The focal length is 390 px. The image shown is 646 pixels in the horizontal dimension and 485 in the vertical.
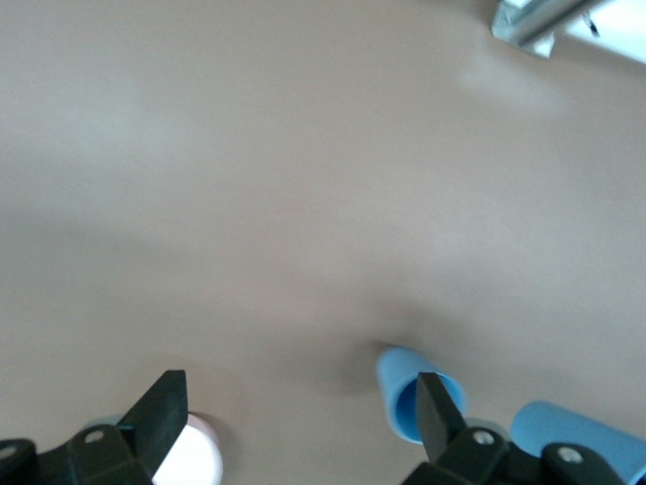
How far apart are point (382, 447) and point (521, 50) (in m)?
0.534

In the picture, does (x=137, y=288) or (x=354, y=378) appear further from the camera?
(x=354, y=378)

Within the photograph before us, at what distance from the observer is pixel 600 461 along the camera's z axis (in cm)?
9.5

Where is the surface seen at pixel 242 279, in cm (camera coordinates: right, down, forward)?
(-10.1, 3.9, 47.5)

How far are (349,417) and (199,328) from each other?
0.225m

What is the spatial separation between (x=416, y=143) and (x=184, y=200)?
28.6cm

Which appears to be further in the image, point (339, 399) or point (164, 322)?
point (339, 399)

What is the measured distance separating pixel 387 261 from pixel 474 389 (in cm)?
21.5

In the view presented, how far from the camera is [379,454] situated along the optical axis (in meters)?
0.520

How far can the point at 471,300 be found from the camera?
1.660ft

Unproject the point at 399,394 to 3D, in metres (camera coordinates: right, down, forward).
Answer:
(0.085, 0.171, 0.452)

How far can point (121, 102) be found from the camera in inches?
17.25

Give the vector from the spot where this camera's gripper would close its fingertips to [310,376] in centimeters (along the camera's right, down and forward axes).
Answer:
(-1.0, 10.3, 33.4)

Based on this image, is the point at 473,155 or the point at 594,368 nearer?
the point at 473,155

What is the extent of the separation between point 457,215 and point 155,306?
1.270 feet

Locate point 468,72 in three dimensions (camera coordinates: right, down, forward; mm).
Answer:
(173, -211, 471)

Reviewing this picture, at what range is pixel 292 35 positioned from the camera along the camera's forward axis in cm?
44.7

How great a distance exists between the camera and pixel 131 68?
0.435 m

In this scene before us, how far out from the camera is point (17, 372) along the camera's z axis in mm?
462

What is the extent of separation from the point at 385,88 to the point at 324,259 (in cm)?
21.7

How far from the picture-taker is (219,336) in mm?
481

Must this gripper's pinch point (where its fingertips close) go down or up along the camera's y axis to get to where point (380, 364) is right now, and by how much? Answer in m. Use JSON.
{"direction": "down", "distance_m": 0.087}

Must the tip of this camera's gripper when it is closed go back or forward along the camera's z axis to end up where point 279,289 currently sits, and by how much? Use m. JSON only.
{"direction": "forward", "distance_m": 0.317}

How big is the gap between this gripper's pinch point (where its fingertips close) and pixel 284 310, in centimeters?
32.4

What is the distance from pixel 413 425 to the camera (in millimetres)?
402
